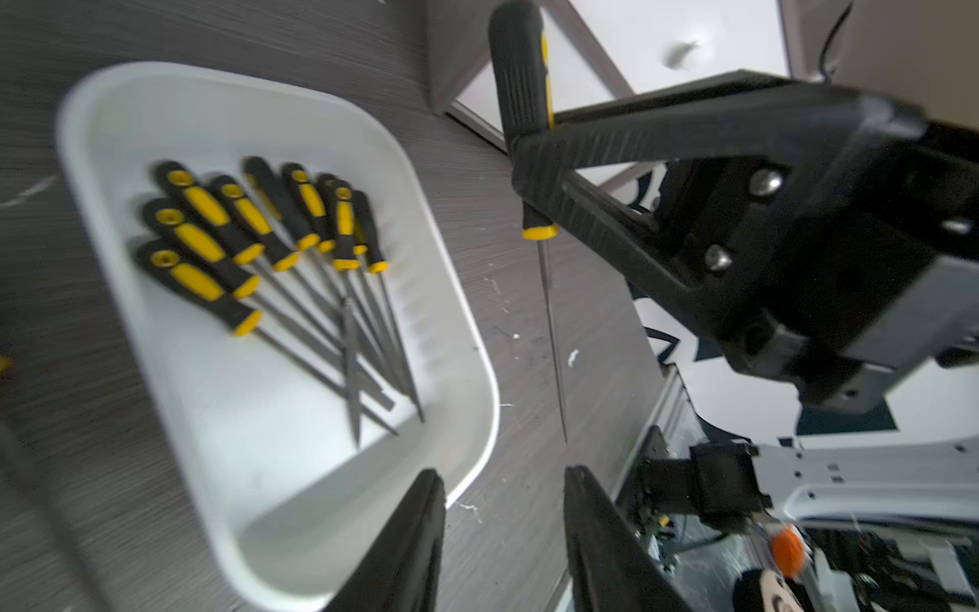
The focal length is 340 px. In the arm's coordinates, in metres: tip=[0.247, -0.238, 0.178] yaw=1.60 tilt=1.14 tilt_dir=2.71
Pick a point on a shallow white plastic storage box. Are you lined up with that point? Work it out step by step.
Shallow white plastic storage box: pixel (293, 498)
Going straight down, the gripper lands at: (305, 488)
Gap right in the image ≈ -0.005 m
Gap up in the image ≈ -0.004 m
Image right, in the arm's axes = (cos(yaw), sin(yaw)) = (cos(1.60), sin(1.60)) = (-0.029, 1.000)
Image up, in the arm's axes = (-sin(yaw), cos(yaw)) = (-1.000, -0.029)
Move = gap right * image right + gap up * image up = -0.005 * (-0.029, 1.000) + (-0.004) * (-1.000, -0.029) = (0.004, -0.005) m
New position = tip + move = (0.247, -0.238) + (0.004, -0.005) = (0.251, -0.243) m
Distance to move = sqrt(0.004^2 + (-0.005)^2) = 0.006 m
Lined up (within 0.02 m)? 0.006 < 0.02, so yes
